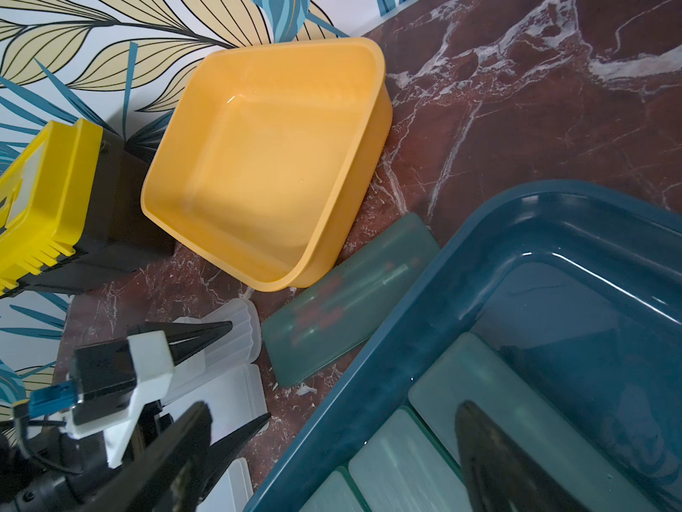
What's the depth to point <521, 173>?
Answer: Point <521, 173> sits about 251 millimetres away.
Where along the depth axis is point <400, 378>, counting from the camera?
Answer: Depth: 250 millimetres.
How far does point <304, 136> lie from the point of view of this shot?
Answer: That's 378 millimetres.
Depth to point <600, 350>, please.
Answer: 197 millimetres from the camera.
